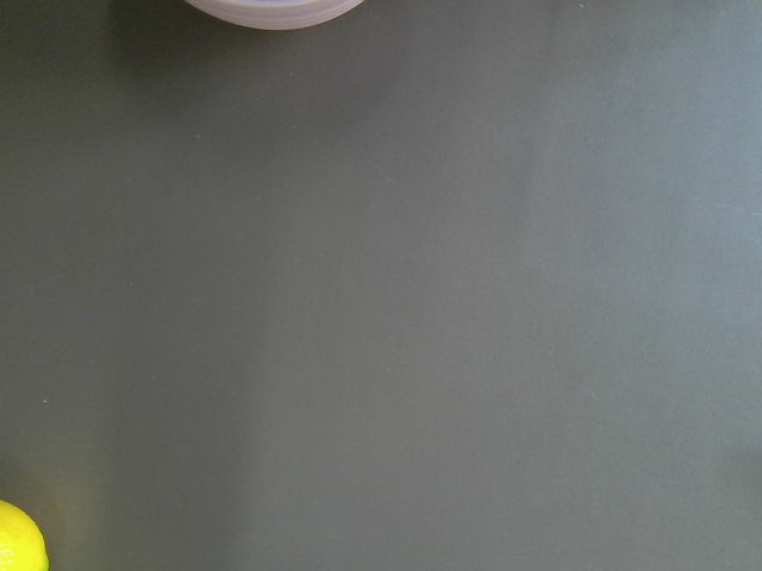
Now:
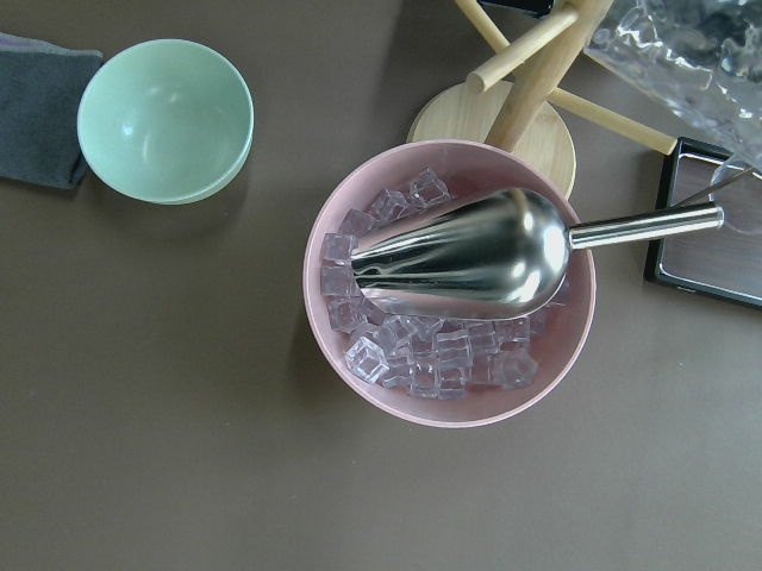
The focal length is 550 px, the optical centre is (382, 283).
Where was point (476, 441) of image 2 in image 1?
[342, 101]
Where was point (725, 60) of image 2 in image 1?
out of view
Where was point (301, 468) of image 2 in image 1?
[132, 142]
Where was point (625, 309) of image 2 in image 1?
out of view
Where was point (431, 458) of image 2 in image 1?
[289, 123]
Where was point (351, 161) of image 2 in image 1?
out of view
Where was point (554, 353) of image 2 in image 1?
out of view
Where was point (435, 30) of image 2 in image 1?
out of view
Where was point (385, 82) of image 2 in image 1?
out of view
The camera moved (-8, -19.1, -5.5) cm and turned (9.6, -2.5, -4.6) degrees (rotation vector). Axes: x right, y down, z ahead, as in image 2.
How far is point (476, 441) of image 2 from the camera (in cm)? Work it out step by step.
Same point in image 1: (342, 101)
Lens distortion: small
With the camera's turn undone = (342, 101) rotated by (-9.6, 2.5, 4.6) degrees = (378, 197)
Disparity in y = 197 − 441 = -244 px
Pixels from centre = 197 − 283 = -86 px
Depth = (focal length × move down − pixels from centre × move ahead) ÷ disparity = (550 × (-19.1) − (-86) × (-5.5)) ÷ (-244) = (-10505 − 473) ÷ (-244) = -10978 ÷ (-244) = 45.0 cm
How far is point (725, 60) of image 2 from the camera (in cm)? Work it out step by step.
Same point in image 1: out of view, so can't triangulate
Depth by eye ≈ 23.0 cm
